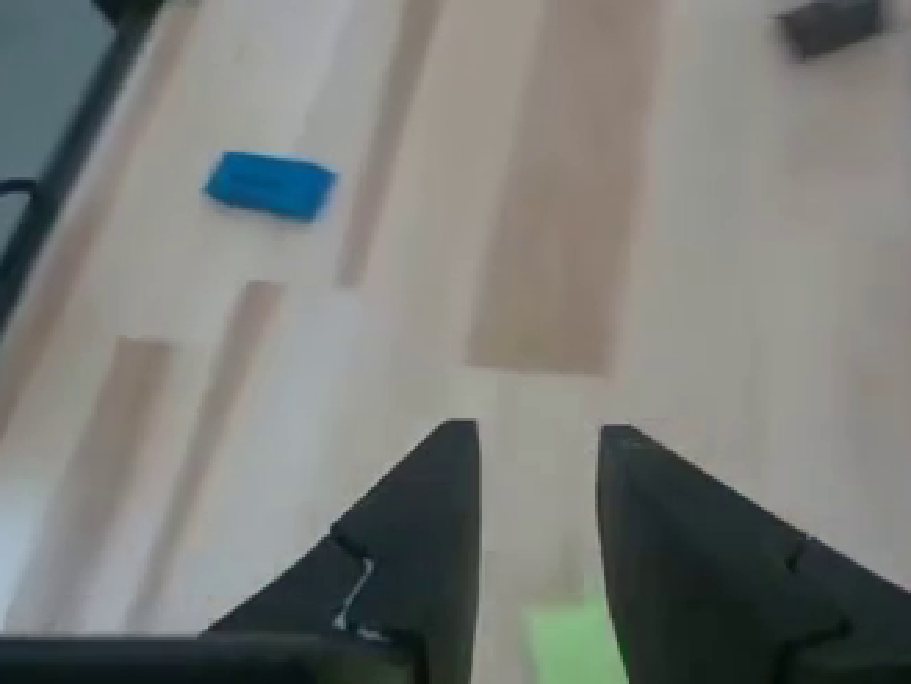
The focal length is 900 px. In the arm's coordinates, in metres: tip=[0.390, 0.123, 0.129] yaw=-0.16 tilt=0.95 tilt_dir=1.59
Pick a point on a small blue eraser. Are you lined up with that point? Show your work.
Small blue eraser: at (269, 184)
Going straight down, the gripper lands at: (634, 675)
Gap right in the image ≈ -0.115 m
Gap up in the image ≈ 0.176 m
Image right, in the arm's axes = (cos(yaw), sin(yaw)) = (cos(-0.16), sin(-0.16)) = (0.987, -0.159)
Image up, in the arm's axes = (-sin(yaw), cos(yaw)) = (0.159, 0.987)
Move = gap right × image right + gap up × image up = -0.115 × (0.987, -0.159) + 0.176 × (0.159, 0.987) = (-0.086, 0.192) m
Goal = tip + move = (0.390, 0.123) + (-0.086, 0.192) = (0.304, 0.315) m
Length of the move = √((-0.086)² + 0.192²) = 0.210 m
Lined up (within 0.02 m)? 0.210 ≥ 0.02, so no
